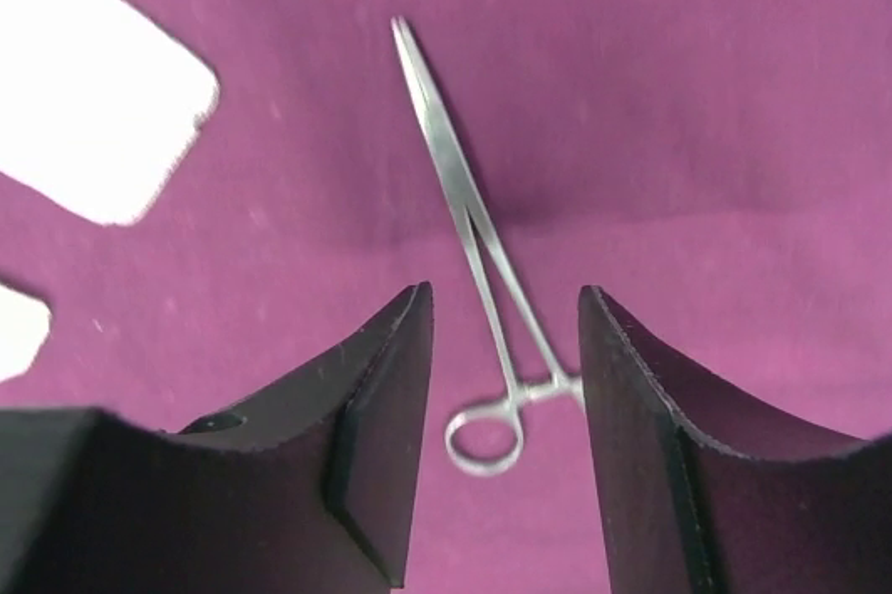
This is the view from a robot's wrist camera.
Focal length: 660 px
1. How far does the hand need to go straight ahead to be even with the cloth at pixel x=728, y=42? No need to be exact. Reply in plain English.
Only counting the approach direction, the cloth is forward of the fingertip plane by 0.04 metres.
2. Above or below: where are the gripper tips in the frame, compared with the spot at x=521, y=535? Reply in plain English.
The gripper tips appear above the spot at x=521, y=535 in the frame.
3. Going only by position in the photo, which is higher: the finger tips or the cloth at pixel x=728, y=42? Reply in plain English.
The cloth at pixel x=728, y=42 is higher in the photo.
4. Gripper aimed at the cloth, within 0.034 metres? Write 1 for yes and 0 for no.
0
